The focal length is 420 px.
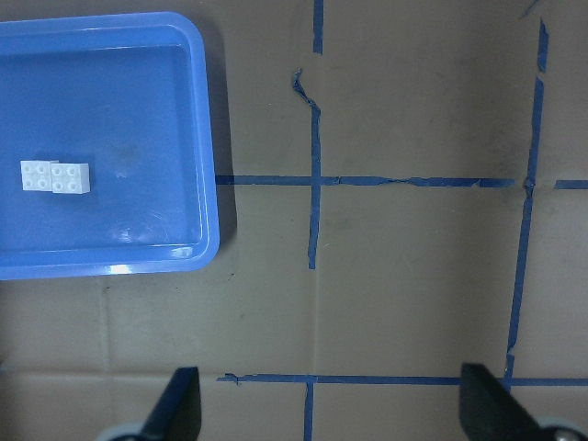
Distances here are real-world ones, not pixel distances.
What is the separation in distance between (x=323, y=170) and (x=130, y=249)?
9.44 inches

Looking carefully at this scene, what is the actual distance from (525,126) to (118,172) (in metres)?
0.451

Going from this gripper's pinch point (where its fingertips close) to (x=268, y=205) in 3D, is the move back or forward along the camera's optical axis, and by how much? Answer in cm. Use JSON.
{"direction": "forward", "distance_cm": 31.8}

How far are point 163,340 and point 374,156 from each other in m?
0.328

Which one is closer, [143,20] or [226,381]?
[143,20]

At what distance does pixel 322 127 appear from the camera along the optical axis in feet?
1.517

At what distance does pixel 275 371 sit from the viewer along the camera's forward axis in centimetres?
51.2

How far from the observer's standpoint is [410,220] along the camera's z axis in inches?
18.86

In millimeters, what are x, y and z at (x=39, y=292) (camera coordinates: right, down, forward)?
(-308, 89, 500)

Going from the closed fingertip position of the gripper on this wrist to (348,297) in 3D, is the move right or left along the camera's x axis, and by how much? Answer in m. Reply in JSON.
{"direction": "right", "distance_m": 0.046}

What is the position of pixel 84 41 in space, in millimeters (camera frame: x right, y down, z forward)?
(-224, -183, 441)

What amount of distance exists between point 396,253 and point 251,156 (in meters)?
0.197

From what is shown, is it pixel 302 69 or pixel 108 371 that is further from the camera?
pixel 108 371

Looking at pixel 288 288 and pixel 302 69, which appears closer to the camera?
pixel 302 69

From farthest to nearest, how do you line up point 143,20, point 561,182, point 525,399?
1. point 525,399
2. point 561,182
3. point 143,20

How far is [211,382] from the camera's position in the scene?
0.516 metres

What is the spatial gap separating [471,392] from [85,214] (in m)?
0.462

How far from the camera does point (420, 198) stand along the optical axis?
0.475m

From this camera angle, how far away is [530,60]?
44.9 cm

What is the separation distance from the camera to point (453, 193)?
47.3 centimetres

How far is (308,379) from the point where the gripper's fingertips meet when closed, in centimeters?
37.8

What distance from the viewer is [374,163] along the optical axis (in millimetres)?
469

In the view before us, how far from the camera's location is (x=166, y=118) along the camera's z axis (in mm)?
463

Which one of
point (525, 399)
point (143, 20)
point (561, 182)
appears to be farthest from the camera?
point (525, 399)

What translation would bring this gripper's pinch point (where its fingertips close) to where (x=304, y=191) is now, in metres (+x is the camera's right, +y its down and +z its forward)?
(-0.005, -0.089, 0.315)

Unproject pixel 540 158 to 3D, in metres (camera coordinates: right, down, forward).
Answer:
(0.265, -0.065, 0.466)

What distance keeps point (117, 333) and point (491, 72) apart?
51.9cm
